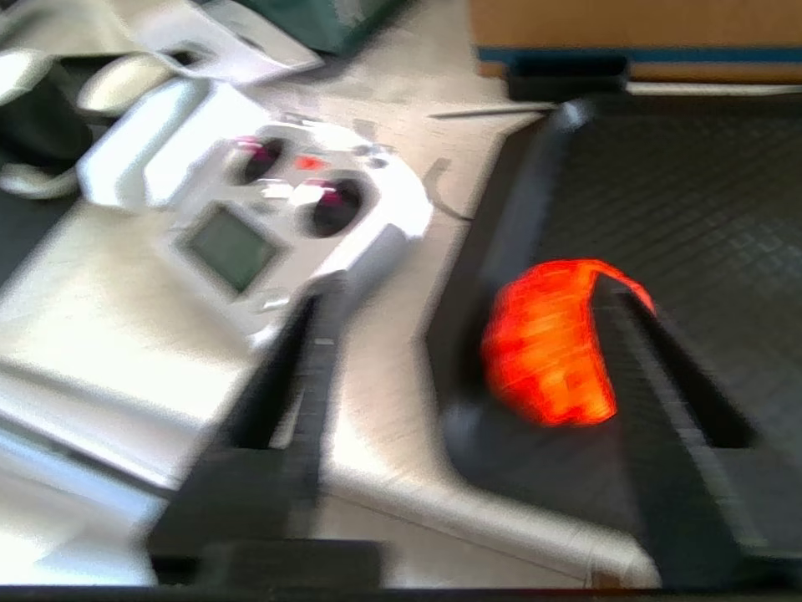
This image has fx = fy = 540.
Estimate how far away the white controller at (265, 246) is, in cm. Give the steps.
True size ~ 15.8 cm
Edge pixels: (209, 305), (369, 140)
Size in the image = sqrt((369 - 209)**2 + (305 - 140)**2) = 230 px
Distance from the camera = focal length * true size / size in the image = 540 * 15.8 / 230 = 37.1 cm
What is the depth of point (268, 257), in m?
0.358
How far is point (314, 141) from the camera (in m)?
0.398
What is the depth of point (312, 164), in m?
0.390
